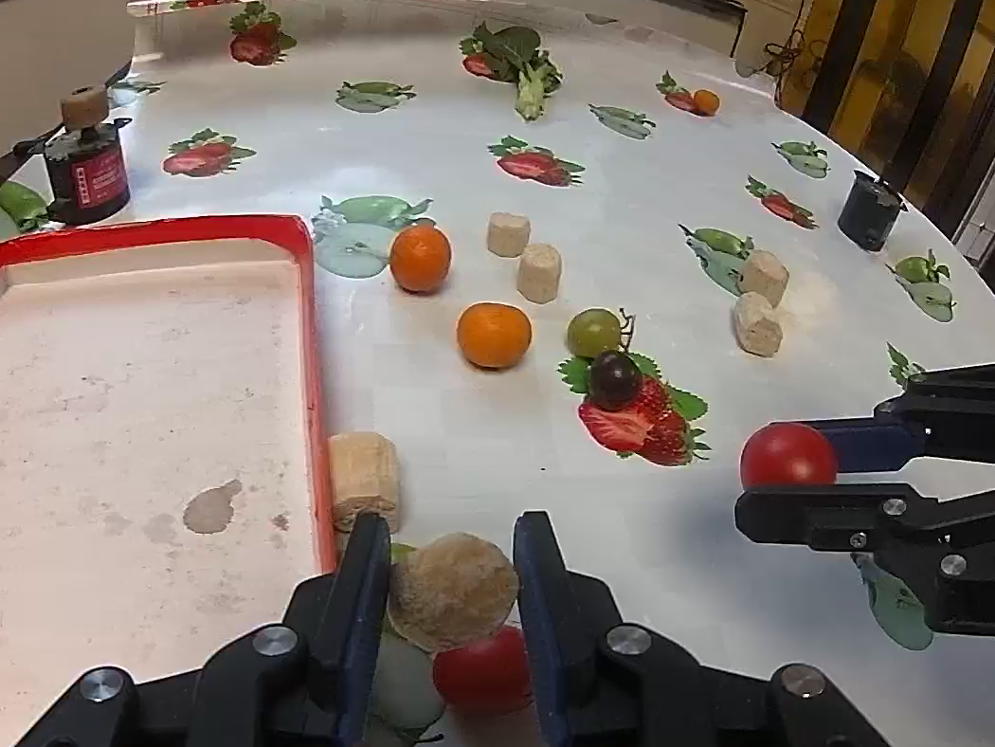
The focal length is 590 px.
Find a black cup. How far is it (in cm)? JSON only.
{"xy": [868, 213], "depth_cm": 45.6}
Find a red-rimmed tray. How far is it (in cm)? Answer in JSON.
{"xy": [312, 363], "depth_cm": 24.0}
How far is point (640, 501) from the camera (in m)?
0.246
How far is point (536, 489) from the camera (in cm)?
24.5
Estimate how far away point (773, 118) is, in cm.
69.0
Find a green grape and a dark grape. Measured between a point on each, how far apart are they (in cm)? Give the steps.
Green grape: at (594, 333), depth: about 28.9 cm
Dark grape: at (613, 375), depth: about 26.9 cm
Difference across the image: about 2.2 cm
Depth difference = 28.9 - 26.9 = 2.0 cm
Straight-line distance = sqrt(difference across the image^2 + depth difference^2) = sqrt(2.2^2 + 2.0^2) = 3.0 cm
